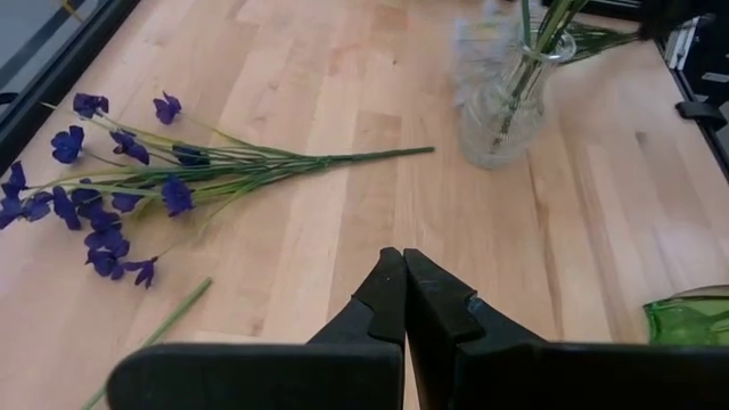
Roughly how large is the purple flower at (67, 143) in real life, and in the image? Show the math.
Physical size ≈ 2.8 cm
Edges: (67, 131), (67, 163)
Size in pixels = 163 - 131 = 32 px
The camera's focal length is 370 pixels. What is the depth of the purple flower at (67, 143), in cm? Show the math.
Distance = focal length × physical size / size in pixels = 370 × 2.8 / 32 = 32.4 cm
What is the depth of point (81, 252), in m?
0.292
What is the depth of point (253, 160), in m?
0.347
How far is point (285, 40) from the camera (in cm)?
45.9
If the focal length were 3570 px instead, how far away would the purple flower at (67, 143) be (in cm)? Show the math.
Distance = focal length × physical size / size in pixels = 3570 × 2.8 / 32 = 312.4 cm
